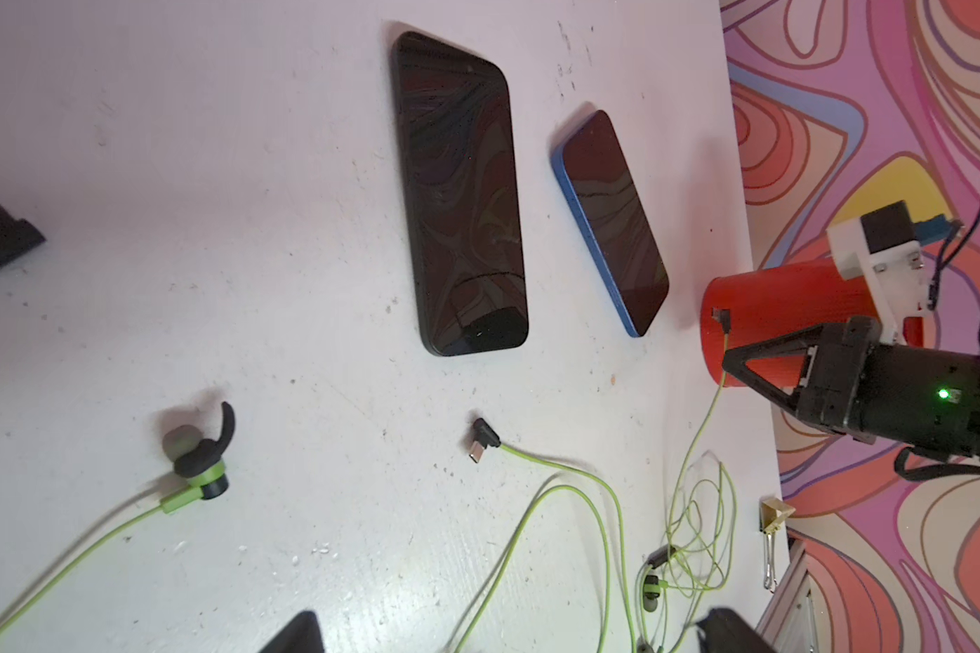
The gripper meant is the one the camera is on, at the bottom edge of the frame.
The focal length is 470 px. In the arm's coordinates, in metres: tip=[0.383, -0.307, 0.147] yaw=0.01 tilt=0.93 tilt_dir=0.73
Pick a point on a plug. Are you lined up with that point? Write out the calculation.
Plug: at (484, 436)
Going straight down, the gripper lands at: (281, 531)
Gap right in the image ≈ 0.101 m
Gap up in the image ≈ 0.032 m
Image right, in the arm's axes = (cos(yaw), sin(yaw)) = (cos(0.01), sin(0.01)) = (1.000, 0.010)
Image up, in the arm's axes = (-sin(yaw), cos(yaw)) = (-0.010, 1.000)
Move = gap right * image right + gap up * image up = 0.101 * (1.000, 0.010) + 0.032 * (-0.010, 1.000) = (0.101, 0.033) m
Target = tip + move = (0.383, -0.307) + (0.101, 0.033) = (0.484, -0.274) m
Length of the move = sqrt(0.101^2 + 0.033^2) = 0.106 m
Lined up (within 0.02 m)? 0.106 >= 0.02, so no
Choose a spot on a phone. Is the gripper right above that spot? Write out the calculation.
Phone: at (456, 146)
Going straight down, the gripper lands at: (281, 531)
Gap right in the image ≈ 0.077 m
Gap up in the image ≈ 0.174 m
Image right, in the arm's axes = (cos(yaw), sin(yaw)) = (cos(0.01), sin(0.01)) = (1.000, 0.010)
Image up, in the arm's axes = (-sin(yaw), cos(yaw)) = (-0.010, 1.000)
Move = gap right * image right + gap up * image up = 0.077 * (1.000, 0.010) + 0.174 * (-0.010, 1.000) = (0.075, 0.175) m
Target = tip + move = (0.383, -0.307) + (0.075, 0.175) = (0.458, -0.132) m
Length of the move = sqrt(0.075^2 + 0.175^2) = 0.190 m
Lined up (within 0.02 m)? 0.190 >= 0.02, so no
